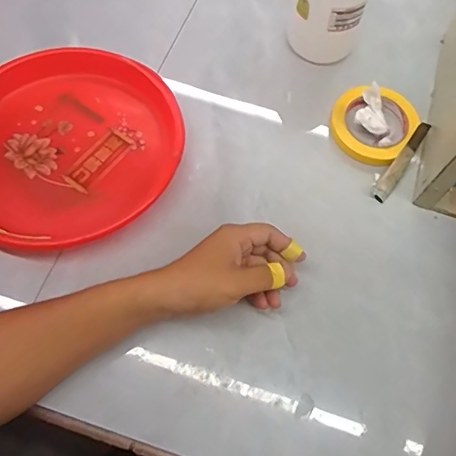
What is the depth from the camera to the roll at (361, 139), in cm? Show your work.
Opposite edges: (337, 99), (404, 146)
Physical size across the view ≈ 10.3 cm
Apparent size = √((404 - 337)² + (146 - 99)²) = 82 px
Focal length ≈ 470 px
Depth = focal length × physical size / apparent size = 470 × 10.3 / 82 = 59.0 cm
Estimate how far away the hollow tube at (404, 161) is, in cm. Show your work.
Opposite edges: (428, 123), (375, 199)
Physical size across the view ≈ 11.1 cm
Apparent size = √((428 - 375)² + (199 - 123)²) = 93 px
Depth = focal length × physical size / apparent size = 470 × 11.1 / 93 = 56.1 cm
